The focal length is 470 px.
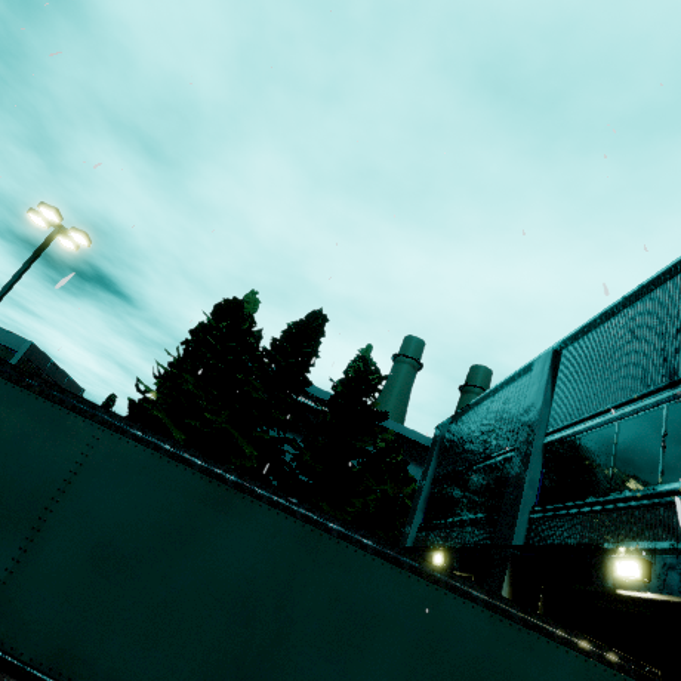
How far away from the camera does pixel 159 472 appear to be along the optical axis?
549 centimetres

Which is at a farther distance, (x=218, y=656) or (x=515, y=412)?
(x=515, y=412)

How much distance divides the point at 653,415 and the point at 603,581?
2795mm

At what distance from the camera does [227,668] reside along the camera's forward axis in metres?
4.89

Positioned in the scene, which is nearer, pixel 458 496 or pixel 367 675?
pixel 367 675

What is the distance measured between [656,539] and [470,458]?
8.65 metres

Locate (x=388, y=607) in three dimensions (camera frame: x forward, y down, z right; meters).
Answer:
(5.36, 2.92, 0.50)

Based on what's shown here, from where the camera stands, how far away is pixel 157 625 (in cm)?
493

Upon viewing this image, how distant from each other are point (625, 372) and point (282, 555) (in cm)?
745

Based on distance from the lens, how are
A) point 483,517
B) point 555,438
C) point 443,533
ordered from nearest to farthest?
point 555,438
point 483,517
point 443,533

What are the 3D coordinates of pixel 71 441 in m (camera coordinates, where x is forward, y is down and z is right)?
(5.46, 1.19, -3.18)

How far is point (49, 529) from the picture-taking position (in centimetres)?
508

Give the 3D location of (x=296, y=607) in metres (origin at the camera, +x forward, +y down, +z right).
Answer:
(5.20, 2.87, -0.49)

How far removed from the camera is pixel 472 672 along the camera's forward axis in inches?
207

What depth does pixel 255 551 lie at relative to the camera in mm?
5345

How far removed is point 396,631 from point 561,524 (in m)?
5.36

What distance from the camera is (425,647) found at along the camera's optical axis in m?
5.27

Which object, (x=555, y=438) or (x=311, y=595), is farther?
(x=555, y=438)

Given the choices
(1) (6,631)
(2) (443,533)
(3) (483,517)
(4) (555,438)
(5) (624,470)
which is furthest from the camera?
(2) (443,533)

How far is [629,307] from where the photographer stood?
1013 centimetres

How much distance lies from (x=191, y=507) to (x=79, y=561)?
49.2 inches

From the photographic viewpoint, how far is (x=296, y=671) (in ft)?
16.3

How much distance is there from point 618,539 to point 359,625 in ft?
15.6
